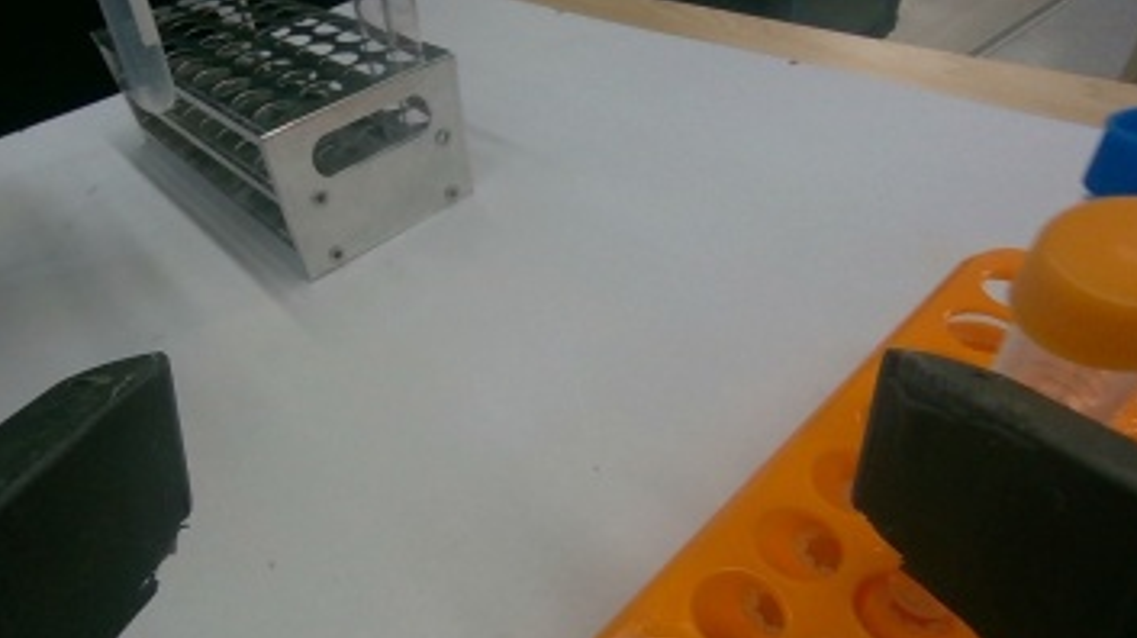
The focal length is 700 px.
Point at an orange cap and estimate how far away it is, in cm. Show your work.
Pixel: (1083, 281)
Edge pixels: (1082, 204), (1082, 362)
Size in pixels = 362 - 204 = 158 px
Actual size ≈ 2.0 cm
Distance = focal length · actual size / size in pixels = 700 · 2.0 / 158 = 8.9 cm
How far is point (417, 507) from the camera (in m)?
0.23
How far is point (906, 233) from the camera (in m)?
0.29
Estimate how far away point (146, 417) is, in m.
0.08
